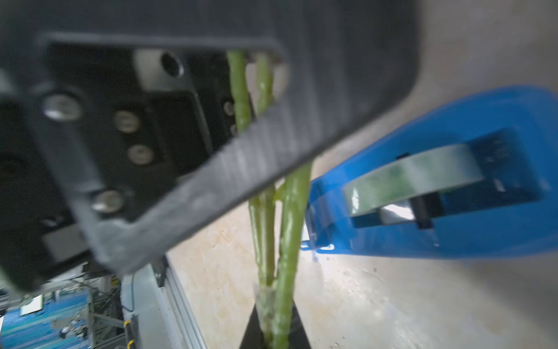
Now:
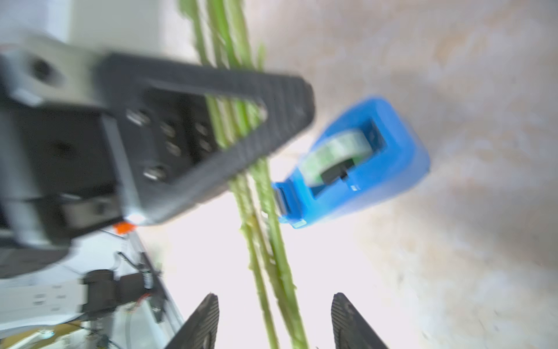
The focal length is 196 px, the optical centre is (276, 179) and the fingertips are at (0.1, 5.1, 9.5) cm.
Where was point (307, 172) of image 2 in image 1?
[350, 198]
